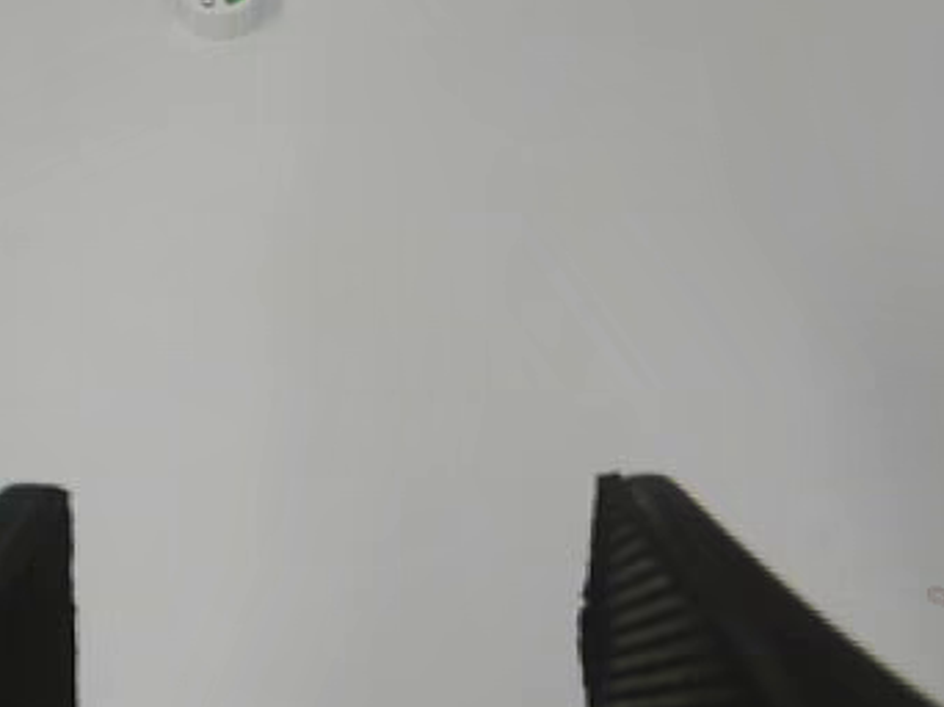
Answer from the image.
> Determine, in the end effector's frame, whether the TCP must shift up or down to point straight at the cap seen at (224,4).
down
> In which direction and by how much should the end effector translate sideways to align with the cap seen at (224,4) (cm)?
left 3.5 centimetres
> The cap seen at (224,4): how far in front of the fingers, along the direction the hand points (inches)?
16.0 inches
